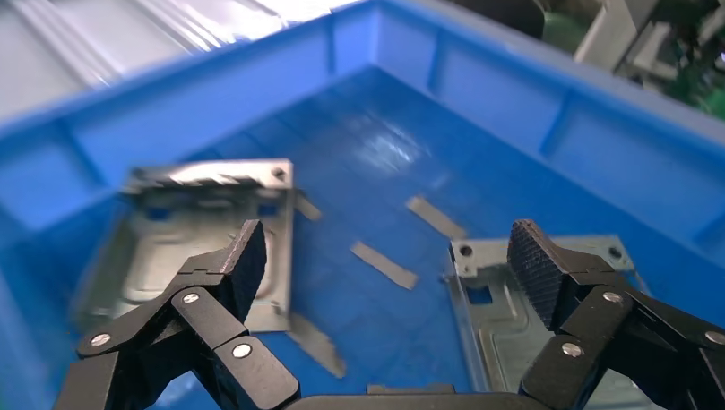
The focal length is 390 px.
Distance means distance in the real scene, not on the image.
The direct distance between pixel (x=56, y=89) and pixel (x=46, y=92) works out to 11 millimeters.
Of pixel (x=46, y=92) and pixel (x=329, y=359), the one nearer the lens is pixel (x=329, y=359).
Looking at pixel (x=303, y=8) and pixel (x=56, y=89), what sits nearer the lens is pixel (x=56, y=89).
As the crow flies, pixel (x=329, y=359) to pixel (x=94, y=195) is 223 millimeters.
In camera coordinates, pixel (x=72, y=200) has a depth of 294 millimeters.
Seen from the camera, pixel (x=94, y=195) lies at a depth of 304 millimeters.
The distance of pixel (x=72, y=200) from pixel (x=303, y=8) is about 428 millimeters.
